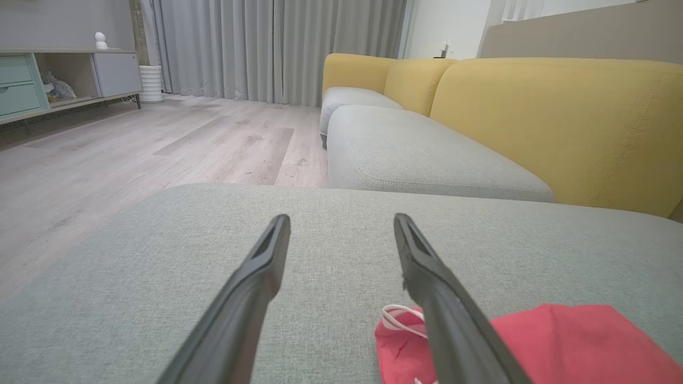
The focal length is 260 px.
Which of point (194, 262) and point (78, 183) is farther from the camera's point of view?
point (78, 183)

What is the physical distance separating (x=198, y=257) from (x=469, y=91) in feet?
4.333

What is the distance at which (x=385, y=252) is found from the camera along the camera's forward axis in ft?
0.922

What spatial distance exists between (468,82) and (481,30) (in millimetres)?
711

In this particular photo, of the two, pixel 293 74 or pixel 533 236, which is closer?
pixel 533 236

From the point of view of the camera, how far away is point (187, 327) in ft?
0.627

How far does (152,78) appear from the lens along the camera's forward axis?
8.339ft

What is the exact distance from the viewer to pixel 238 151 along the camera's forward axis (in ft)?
5.318

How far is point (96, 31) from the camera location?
209.4 centimetres

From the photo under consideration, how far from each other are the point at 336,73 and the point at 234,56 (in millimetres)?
1390

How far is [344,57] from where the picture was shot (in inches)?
106.34

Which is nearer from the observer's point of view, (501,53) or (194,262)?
(194,262)

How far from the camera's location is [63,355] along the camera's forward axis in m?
0.166

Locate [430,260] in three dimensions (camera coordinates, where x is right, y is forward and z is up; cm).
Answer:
(2.8, 8.1, -1.8)

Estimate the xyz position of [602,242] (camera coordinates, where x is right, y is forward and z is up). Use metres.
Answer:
(0.362, 0.345, -0.054)

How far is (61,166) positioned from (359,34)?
319.1cm

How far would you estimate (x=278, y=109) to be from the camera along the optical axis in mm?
3008
